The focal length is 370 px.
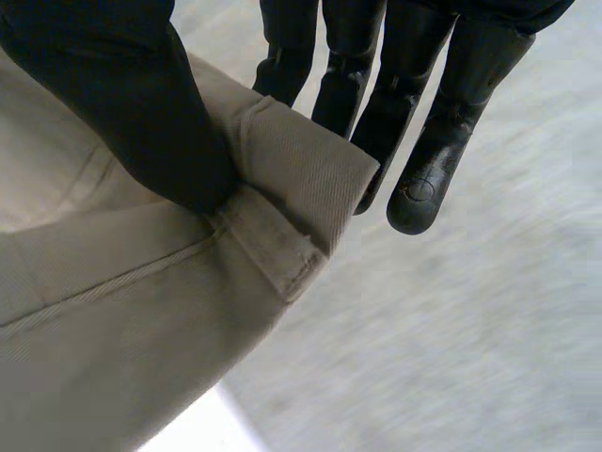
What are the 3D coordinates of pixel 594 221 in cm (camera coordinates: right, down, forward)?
(41.8, -0.2, 51.6)

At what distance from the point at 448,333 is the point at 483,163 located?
0.865 ft

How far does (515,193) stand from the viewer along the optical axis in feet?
1.800

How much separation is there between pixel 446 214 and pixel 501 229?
0.081 m

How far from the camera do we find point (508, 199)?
550 mm

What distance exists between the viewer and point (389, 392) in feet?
1.777

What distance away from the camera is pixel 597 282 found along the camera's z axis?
0.502 m

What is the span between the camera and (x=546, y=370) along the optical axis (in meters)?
0.498

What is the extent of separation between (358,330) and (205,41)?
61.7cm

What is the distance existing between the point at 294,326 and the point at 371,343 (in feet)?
0.398

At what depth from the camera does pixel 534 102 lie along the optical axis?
0.566 m

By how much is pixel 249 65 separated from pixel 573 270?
62.7cm

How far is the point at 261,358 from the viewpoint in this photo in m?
0.598

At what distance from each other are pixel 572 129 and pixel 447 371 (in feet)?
1.316

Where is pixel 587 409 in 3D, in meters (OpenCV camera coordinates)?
(0.377, 0.242, 0.479)

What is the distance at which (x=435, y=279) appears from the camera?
0.555m

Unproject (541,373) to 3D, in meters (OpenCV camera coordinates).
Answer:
(0.331, 0.204, 0.499)

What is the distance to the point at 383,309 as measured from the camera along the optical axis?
1.853ft
